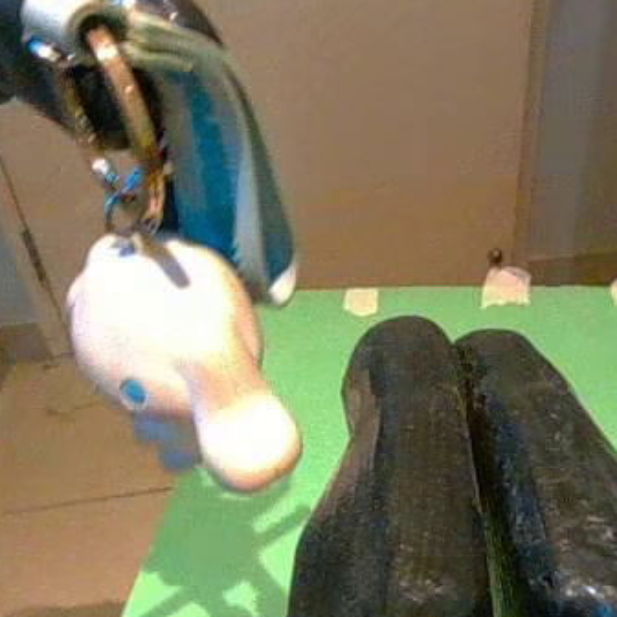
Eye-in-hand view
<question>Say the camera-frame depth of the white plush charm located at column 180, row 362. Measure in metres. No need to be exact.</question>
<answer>Its depth is about 0.12 metres.</answer>
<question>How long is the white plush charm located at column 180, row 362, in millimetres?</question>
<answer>Somewhere around 42 millimetres.</answer>
